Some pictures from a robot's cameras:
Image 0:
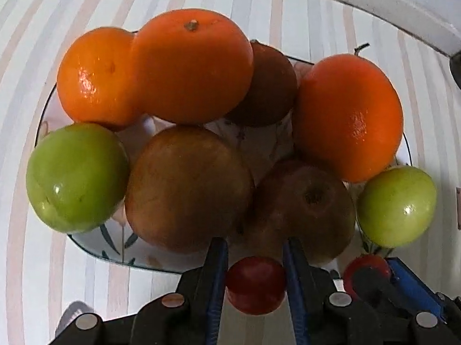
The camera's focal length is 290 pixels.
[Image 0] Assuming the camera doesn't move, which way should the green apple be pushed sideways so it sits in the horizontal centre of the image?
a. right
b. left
a
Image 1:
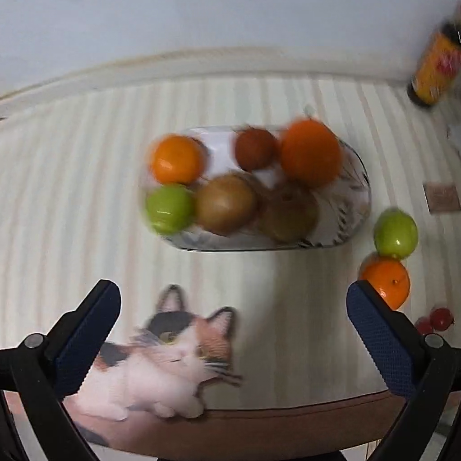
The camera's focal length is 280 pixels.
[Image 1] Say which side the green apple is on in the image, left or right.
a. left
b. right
b
